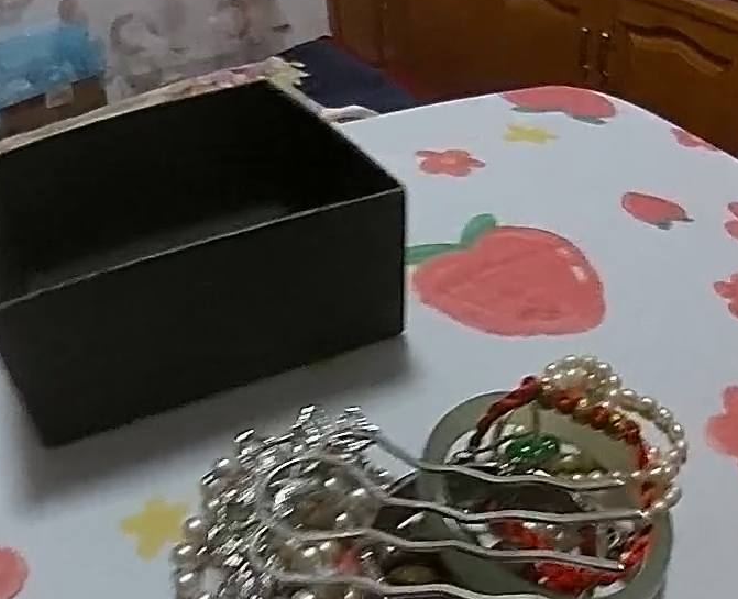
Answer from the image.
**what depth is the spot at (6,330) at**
around 16cm

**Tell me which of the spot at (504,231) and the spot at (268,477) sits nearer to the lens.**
the spot at (268,477)

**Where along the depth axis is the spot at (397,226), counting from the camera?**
around 21cm

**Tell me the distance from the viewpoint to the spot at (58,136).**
around 26cm

